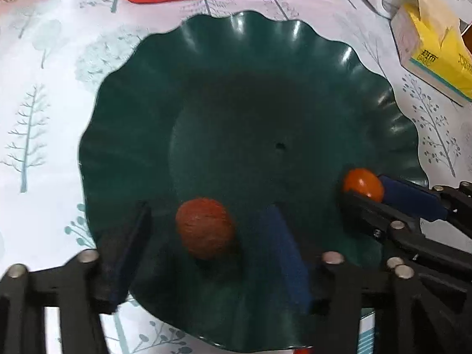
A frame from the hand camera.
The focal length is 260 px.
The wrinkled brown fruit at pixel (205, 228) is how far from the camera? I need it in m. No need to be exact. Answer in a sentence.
The range from the camera to the wrinkled brown fruit at pixel (205, 228) is 0.12 m.
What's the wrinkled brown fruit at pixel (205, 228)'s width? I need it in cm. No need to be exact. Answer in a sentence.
The estimated width of the wrinkled brown fruit at pixel (205, 228) is 3 cm.
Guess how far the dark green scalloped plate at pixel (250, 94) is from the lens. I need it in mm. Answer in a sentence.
The range from the camera to the dark green scalloped plate at pixel (250, 94) is 184 mm.
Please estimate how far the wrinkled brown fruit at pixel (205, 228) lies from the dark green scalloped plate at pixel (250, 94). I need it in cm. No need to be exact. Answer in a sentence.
Measured point to point, the wrinkled brown fruit at pixel (205, 228) and the dark green scalloped plate at pixel (250, 94) are 11 cm apart.
